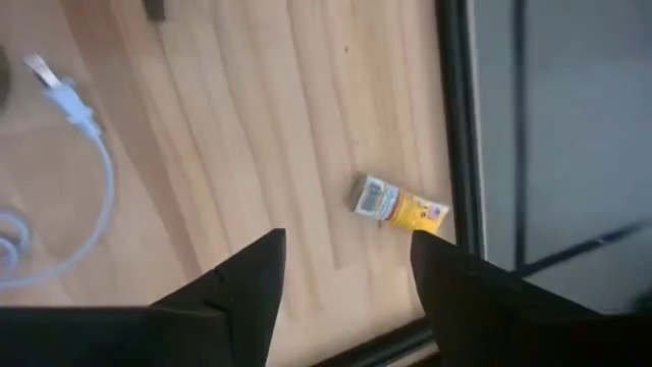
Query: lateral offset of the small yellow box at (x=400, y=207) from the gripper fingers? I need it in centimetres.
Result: Right by 5.8 cm
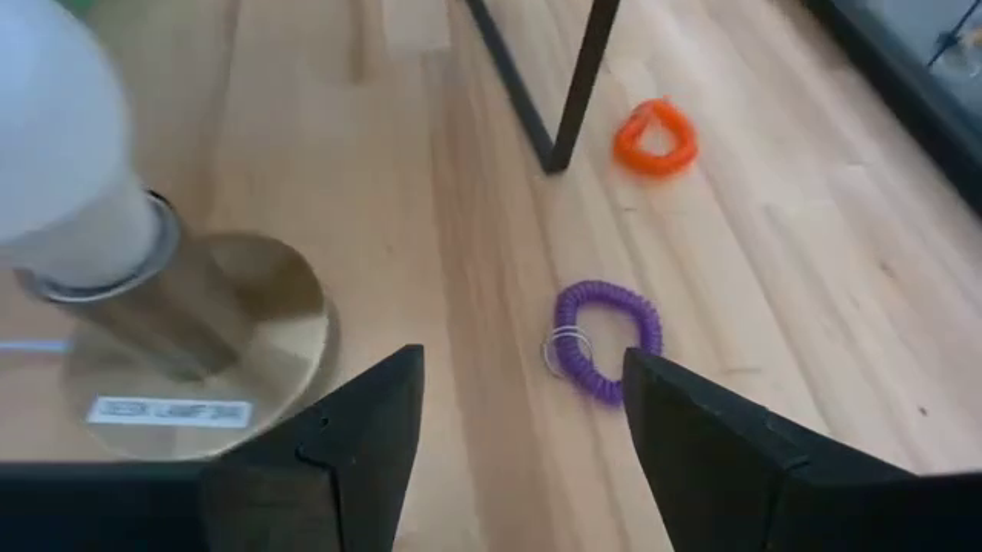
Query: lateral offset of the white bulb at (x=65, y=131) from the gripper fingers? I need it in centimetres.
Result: Left by 9.2 cm
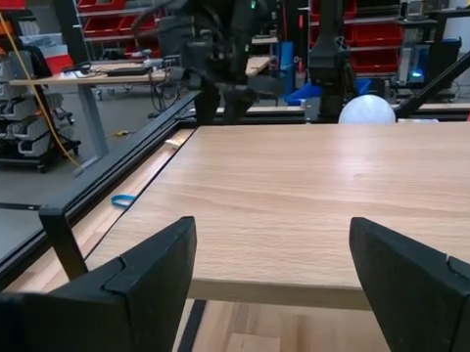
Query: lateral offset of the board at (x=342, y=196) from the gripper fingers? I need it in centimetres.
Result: Right by 4.7 cm
